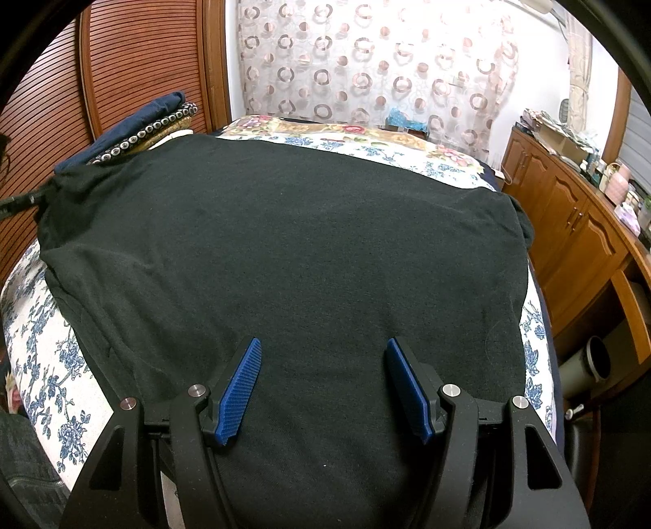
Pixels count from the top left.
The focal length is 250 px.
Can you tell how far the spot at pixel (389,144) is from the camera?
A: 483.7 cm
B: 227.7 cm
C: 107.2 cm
C
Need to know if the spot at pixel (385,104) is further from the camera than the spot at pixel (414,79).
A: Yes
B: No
A
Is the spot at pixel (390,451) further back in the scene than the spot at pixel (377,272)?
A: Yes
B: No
B
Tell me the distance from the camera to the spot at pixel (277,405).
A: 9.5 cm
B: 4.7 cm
A
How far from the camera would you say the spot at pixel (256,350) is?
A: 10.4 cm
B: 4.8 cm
A
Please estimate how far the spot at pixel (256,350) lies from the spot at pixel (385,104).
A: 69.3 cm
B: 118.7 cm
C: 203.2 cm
C
